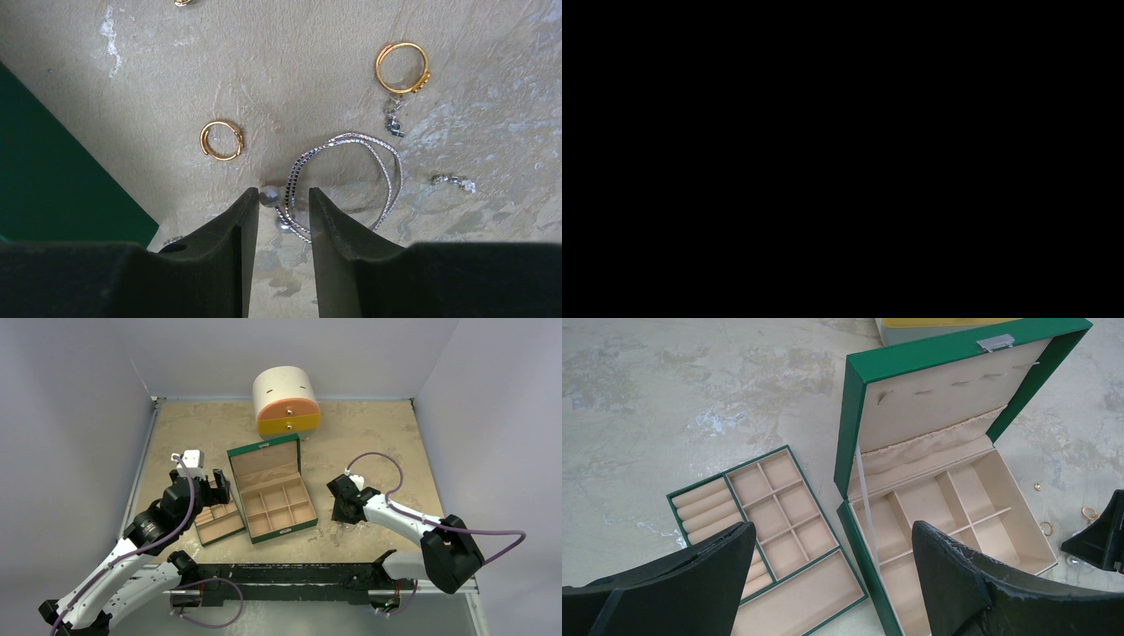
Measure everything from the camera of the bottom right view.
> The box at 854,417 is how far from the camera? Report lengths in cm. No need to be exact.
Around 22 cm
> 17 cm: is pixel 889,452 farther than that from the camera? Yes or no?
Yes
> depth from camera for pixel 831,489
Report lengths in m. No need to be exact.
Around 0.39 m
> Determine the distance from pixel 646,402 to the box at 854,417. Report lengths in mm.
Around 319 mm
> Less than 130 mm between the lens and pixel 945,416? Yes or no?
No
